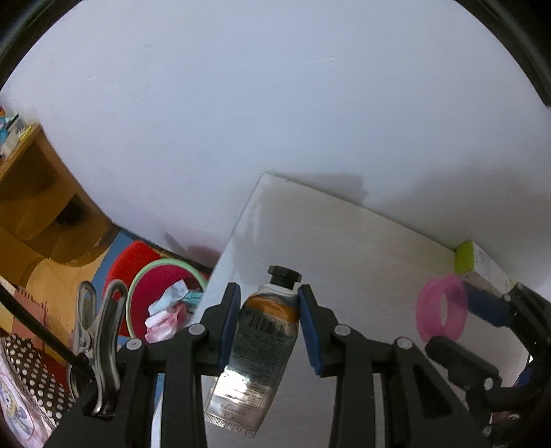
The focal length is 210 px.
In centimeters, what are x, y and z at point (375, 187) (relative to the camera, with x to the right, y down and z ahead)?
(13.5, -6.0, 23.7)

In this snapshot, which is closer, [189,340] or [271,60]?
[189,340]

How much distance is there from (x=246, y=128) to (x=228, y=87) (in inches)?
2.22

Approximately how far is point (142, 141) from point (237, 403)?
37.2 centimetres

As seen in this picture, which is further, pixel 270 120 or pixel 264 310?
pixel 270 120

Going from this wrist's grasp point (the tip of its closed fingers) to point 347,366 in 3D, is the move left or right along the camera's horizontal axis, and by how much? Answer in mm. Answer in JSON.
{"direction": "right", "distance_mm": 26}

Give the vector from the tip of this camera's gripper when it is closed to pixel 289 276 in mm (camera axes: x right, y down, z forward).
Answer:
(13, -10, -11)

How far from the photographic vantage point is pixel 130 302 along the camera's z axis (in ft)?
1.49

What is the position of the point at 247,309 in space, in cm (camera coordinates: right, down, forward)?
(-1.0, 3.8, 10.1)

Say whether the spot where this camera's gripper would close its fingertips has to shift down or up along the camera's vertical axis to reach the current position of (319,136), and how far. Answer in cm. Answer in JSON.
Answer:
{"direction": "up", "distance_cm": 14.0}

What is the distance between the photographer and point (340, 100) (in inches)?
6.32

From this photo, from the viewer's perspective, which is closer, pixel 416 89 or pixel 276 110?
pixel 416 89

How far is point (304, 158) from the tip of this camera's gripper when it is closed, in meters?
0.17

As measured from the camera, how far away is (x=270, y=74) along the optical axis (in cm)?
15.7

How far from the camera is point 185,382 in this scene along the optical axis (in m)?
0.05

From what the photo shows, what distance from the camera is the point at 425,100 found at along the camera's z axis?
121 mm

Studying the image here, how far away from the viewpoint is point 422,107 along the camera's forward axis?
0.13 meters

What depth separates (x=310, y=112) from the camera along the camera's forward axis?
182 millimetres

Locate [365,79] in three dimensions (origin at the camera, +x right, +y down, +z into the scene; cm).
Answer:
(8.5, -13.6, 13.3)

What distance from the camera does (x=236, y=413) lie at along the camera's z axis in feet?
0.25

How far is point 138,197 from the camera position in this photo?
47.3 cm

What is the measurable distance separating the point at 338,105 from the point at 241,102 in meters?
0.10

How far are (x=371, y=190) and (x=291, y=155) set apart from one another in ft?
0.37

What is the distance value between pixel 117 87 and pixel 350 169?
0.34 m

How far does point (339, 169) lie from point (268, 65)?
0.14 m

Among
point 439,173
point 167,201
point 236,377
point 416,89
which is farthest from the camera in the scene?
point 167,201

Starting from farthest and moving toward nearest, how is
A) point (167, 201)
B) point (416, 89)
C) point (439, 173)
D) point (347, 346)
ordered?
point (167, 201), point (439, 173), point (416, 89), point (347, 346)
